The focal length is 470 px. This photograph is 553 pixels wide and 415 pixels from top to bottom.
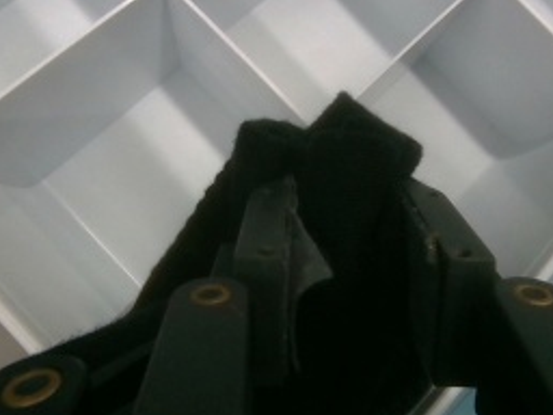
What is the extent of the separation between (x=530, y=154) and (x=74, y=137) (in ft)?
0.568

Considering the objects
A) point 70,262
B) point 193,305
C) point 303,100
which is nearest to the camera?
point 193,305

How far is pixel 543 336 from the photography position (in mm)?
58

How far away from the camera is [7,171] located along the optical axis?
0.149 meters

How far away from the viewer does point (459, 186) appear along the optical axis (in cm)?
18.9

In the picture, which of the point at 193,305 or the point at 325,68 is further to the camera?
the point at 325,68

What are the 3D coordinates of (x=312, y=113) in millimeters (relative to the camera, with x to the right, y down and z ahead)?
(14, -38, 185)

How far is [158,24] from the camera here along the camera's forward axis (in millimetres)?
145

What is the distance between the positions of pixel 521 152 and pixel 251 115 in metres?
0.114

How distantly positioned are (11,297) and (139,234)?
0.075 m

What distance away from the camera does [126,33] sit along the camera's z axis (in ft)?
0.449

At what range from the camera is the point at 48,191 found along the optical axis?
6.67 inches

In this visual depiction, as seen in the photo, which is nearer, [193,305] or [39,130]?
[193,305]

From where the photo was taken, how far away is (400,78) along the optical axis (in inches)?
7.53

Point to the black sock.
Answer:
(333, 161)

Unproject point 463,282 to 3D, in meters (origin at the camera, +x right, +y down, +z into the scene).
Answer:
(0.029, 0.011, 0.071)

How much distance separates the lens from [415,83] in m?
0.192

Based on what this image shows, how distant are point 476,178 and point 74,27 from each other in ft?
0.559
